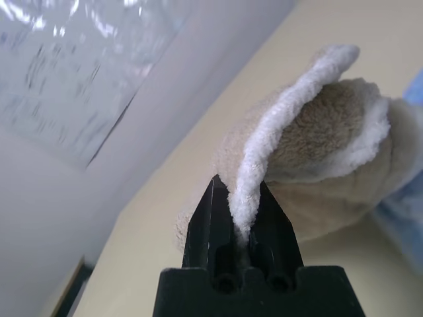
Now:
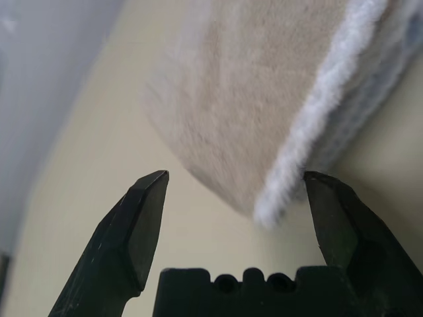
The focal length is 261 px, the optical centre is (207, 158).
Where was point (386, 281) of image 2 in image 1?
on the gripper
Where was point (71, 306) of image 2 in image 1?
on the gripper
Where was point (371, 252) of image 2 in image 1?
on the gripper
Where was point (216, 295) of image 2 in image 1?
on the gripper
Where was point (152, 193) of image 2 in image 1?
on the gripper
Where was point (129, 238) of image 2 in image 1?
on the gripper
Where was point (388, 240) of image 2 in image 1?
on the gripper
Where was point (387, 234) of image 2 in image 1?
on the gripper
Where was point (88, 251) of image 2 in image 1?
on the gripper
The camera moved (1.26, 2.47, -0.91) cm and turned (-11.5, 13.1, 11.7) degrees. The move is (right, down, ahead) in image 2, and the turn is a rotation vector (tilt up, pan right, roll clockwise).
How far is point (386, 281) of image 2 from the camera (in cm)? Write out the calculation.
Same point in image 1: it moves with the camera, so can't triangulate
Depth ≈ 6.9 cm
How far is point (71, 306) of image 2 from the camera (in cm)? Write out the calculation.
Same point in image 1: it moves with the camera, so can't triangulate
Depth ≈ 6.0 cm
